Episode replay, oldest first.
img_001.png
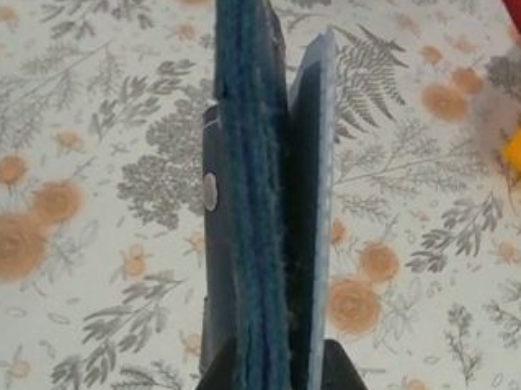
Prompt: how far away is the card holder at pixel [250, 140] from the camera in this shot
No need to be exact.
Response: 3 in

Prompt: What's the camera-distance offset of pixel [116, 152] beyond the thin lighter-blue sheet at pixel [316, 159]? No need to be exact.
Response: 17 in

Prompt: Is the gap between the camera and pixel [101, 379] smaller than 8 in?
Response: no

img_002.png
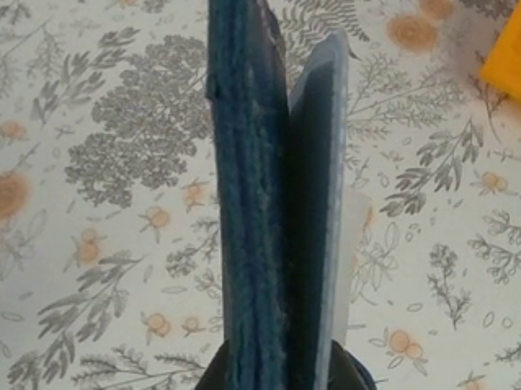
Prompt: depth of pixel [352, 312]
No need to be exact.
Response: 17 in

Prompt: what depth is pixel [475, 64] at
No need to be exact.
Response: 21 in

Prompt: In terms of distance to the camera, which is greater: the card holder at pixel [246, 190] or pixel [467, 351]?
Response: pixel [467, 351]

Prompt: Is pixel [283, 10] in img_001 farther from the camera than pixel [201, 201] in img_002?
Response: yes

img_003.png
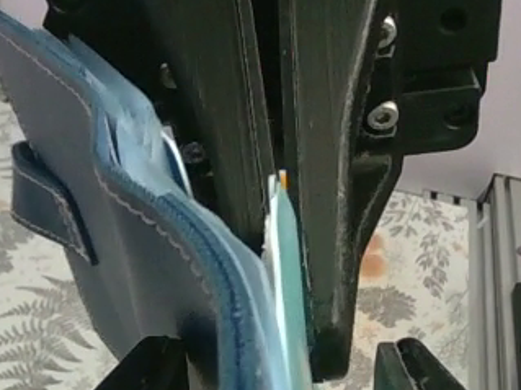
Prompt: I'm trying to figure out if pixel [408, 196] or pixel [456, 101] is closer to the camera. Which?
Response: pixel [456, 101]

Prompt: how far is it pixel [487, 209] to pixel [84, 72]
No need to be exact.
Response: 33 in

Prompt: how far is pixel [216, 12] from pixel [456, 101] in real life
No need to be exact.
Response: 3 in

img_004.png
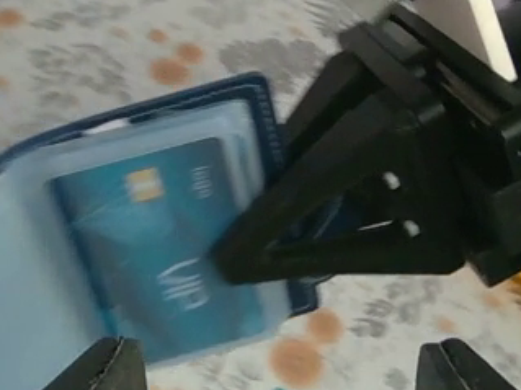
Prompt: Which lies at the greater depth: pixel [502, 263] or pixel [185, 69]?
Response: pixel [185, 69]

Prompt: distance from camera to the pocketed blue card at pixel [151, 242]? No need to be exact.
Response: 9 in

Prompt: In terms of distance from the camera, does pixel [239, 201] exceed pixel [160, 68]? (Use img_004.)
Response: no

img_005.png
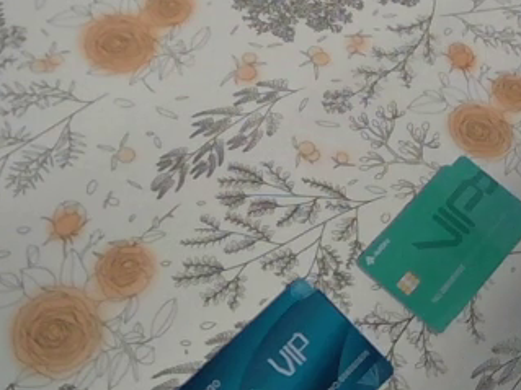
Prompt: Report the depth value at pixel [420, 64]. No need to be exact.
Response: 17 in

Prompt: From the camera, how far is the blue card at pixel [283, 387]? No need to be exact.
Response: 13 in

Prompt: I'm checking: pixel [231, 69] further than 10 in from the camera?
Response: yes

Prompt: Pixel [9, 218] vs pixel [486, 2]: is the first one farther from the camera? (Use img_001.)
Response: no

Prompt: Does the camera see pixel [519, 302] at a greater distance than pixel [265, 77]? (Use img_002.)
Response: yes

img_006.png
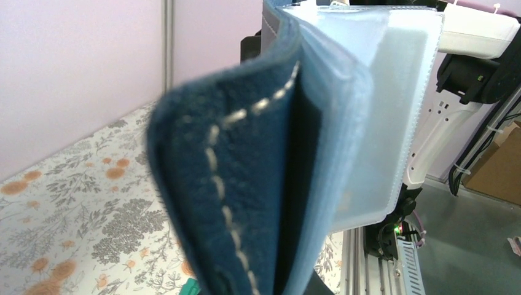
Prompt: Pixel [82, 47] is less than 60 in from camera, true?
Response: yes

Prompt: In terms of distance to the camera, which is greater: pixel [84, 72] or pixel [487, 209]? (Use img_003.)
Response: pixel [487, 209]

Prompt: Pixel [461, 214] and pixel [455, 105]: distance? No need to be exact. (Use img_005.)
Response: 3 in

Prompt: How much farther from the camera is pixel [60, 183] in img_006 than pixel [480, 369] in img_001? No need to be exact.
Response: 4 in

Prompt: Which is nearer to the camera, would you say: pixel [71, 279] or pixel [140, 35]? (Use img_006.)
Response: pixel [71, 279]

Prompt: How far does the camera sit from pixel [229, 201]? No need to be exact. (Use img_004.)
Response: 9 in

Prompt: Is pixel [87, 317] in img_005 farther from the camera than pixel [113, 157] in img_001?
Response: no

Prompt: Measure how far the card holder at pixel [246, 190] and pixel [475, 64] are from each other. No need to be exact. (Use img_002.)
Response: 20 in

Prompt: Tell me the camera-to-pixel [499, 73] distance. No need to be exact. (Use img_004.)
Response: 8 in

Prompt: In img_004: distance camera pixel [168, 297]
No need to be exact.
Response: 9 in

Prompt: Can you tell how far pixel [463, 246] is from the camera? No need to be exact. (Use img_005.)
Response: 15 in

